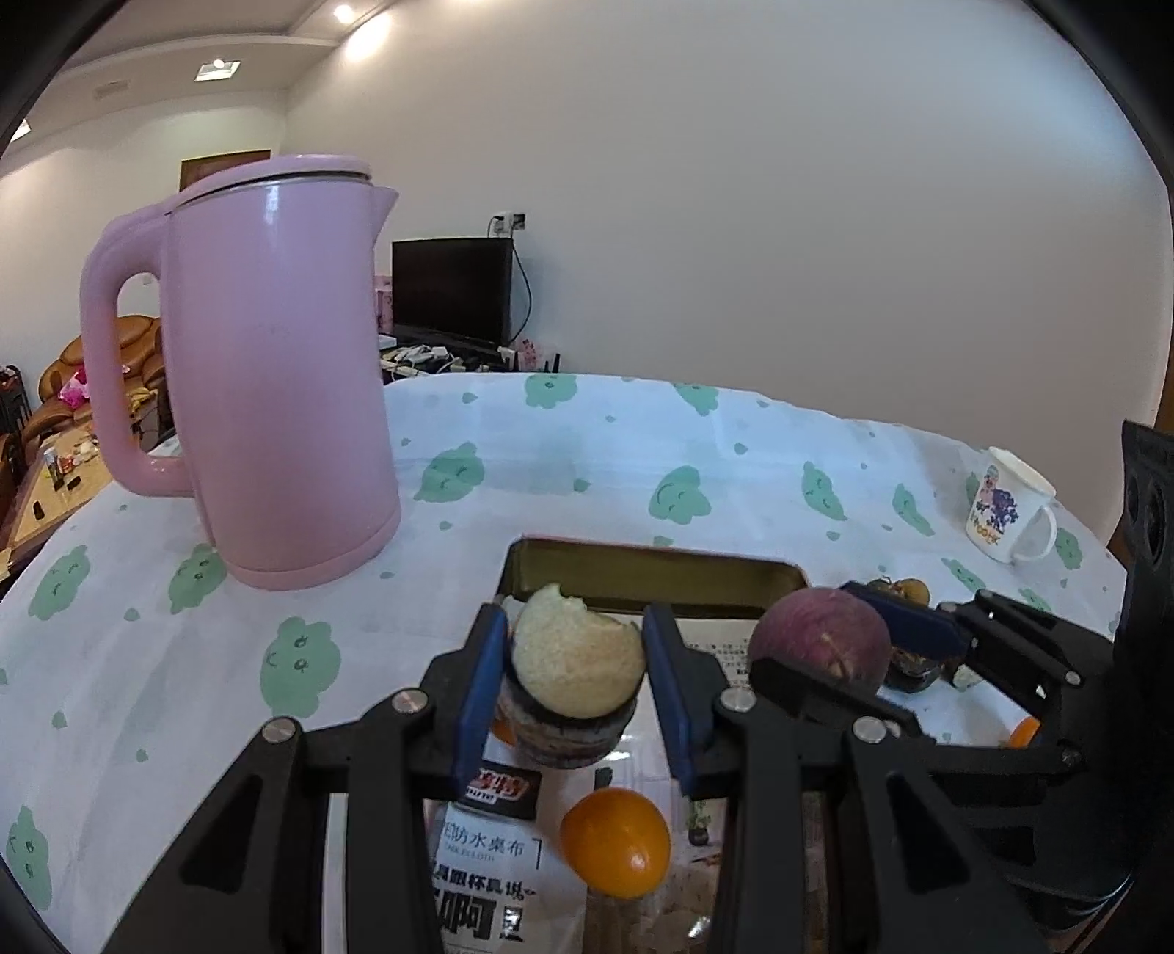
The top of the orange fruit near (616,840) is 3 centimetres above the table.
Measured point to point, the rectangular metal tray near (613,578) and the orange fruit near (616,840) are 13 centimetres apart.
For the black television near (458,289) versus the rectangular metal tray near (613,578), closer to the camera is the rectangular metal tray.
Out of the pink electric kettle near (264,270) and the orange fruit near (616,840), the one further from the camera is the pink electric kettle.
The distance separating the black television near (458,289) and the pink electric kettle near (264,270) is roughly 173 centimetres.
